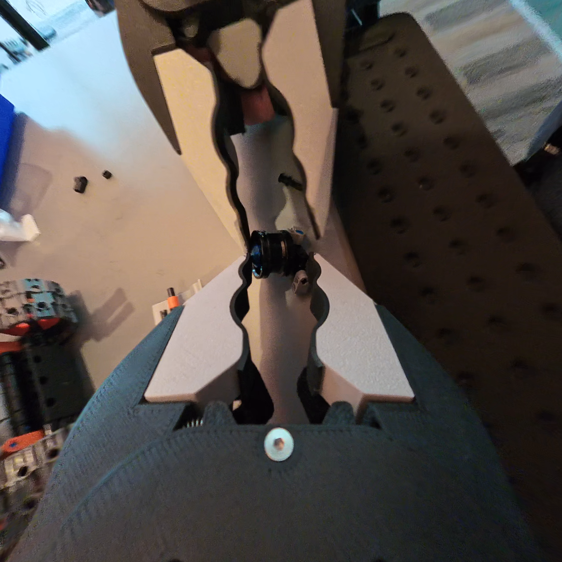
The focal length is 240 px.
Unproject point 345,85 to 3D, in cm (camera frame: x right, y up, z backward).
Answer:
(4.7, 14.3, -17.2)

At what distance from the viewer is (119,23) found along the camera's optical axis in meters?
0.10

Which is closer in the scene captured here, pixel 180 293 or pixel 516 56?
pixel 180 293

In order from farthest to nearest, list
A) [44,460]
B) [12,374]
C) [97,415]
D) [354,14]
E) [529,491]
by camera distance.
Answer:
[354,14]
[12,374]
[44,460]
[529,491]
[97,415]

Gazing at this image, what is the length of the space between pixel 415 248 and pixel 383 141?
0.08 m

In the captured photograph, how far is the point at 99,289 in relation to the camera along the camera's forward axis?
0.20m

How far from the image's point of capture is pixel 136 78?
112 millimetres

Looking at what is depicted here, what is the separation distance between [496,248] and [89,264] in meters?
0.30

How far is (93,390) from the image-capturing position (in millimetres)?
182

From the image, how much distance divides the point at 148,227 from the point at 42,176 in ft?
0.55

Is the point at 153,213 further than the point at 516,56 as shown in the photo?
No

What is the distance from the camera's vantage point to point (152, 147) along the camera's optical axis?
23.0 cm

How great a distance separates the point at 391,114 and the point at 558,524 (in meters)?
0.22

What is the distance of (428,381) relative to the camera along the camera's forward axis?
0.215 feet

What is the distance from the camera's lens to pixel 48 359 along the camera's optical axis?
169 mm

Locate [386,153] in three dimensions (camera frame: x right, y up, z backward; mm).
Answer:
(68, 82, -152)

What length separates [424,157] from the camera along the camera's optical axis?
5.72 inches
